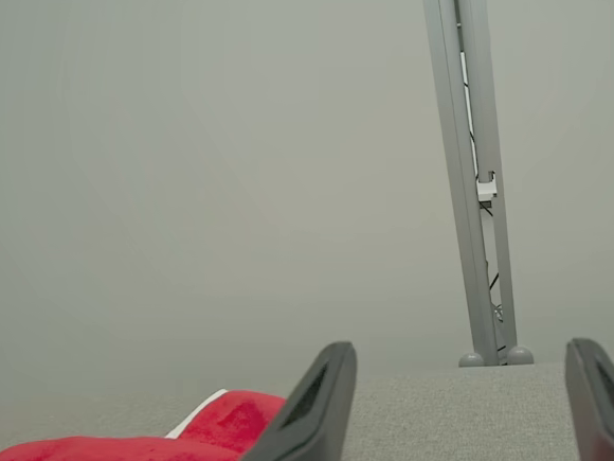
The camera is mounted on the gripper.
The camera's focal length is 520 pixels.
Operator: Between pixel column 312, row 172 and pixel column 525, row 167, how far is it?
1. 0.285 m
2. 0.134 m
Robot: 1
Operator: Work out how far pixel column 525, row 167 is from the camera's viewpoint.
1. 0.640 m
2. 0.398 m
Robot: 1
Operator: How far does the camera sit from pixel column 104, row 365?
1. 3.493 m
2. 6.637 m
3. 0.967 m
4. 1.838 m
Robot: 3
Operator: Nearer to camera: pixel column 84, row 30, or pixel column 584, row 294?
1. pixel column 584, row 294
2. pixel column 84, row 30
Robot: 1
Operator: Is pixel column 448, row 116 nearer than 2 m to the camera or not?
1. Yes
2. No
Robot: 1
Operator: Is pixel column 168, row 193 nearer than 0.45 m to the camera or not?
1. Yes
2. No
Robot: 2
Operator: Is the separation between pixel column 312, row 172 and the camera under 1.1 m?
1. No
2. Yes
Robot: 2
